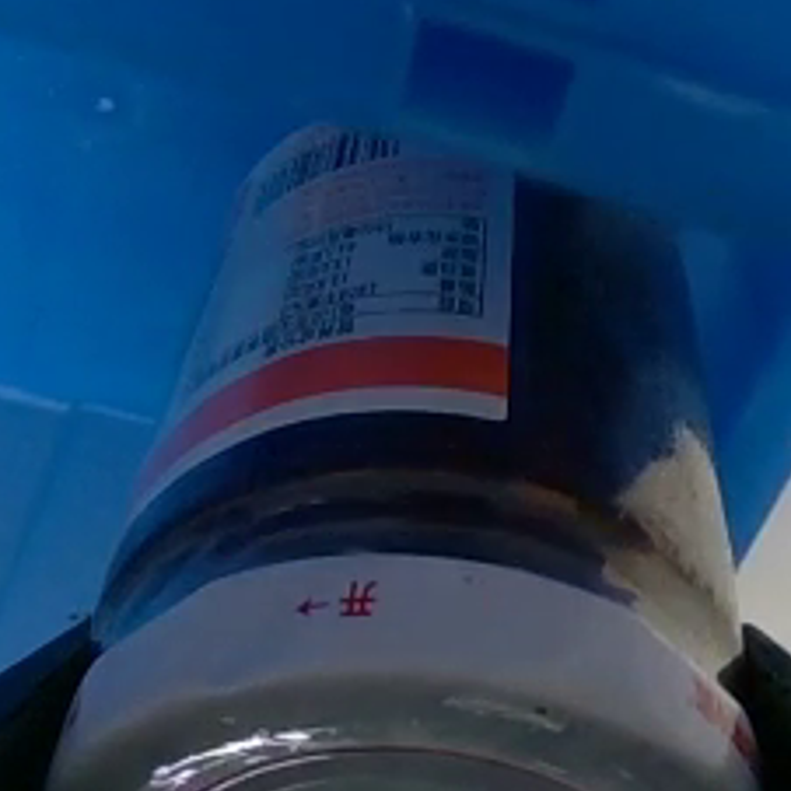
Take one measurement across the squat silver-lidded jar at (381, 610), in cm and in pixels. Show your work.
True size ≈ 5.6 cm
Opposite edges: (124, 538), (743, 713)
Apparent size = √((743 - 124)² + (713 - 538)²) = 643 px
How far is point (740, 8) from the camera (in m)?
0.090
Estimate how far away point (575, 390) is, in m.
0.122
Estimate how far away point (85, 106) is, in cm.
21.2
